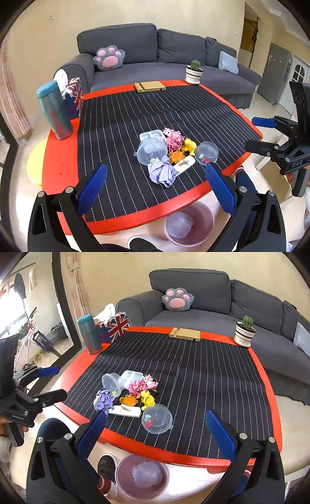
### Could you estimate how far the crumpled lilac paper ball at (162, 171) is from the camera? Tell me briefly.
7.4in, roughly.

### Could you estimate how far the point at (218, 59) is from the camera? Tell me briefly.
48.6in, roughly.

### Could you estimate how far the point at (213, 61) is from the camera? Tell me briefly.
49.4in, roughly.

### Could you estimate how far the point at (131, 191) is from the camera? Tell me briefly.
7.8in, roughly.

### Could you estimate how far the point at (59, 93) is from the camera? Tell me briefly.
8.5in, roughly.

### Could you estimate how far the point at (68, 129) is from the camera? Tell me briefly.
10.7in, roughly.

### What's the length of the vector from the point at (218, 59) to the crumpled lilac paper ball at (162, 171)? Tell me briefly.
Straight line: 66.6in.

